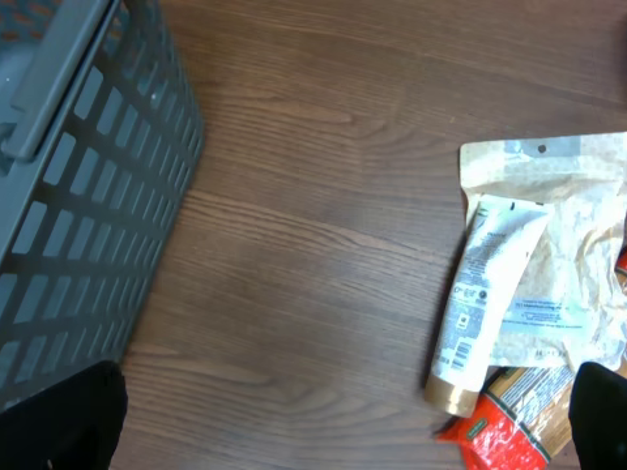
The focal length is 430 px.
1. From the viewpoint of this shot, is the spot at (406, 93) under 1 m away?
Yes.
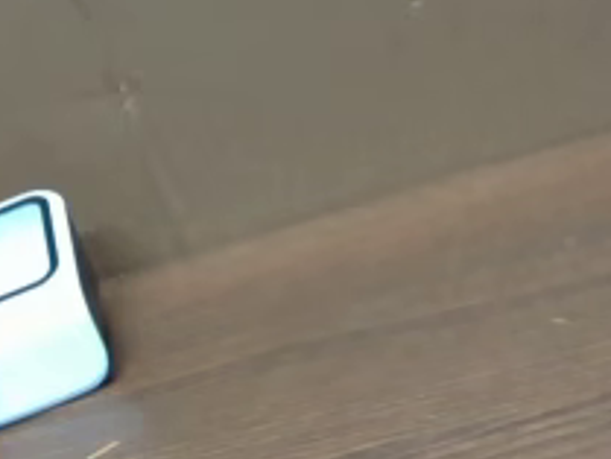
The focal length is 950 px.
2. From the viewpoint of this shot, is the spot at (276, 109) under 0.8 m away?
Yes.
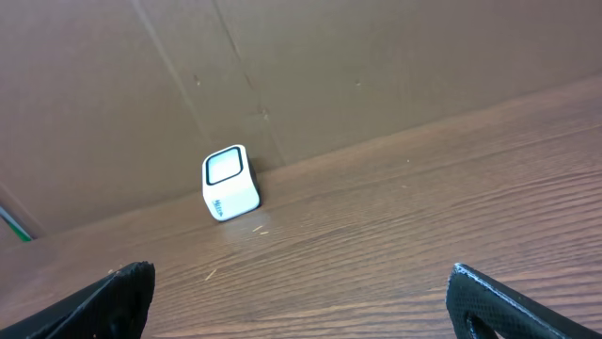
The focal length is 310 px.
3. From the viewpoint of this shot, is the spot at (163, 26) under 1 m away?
Yes.
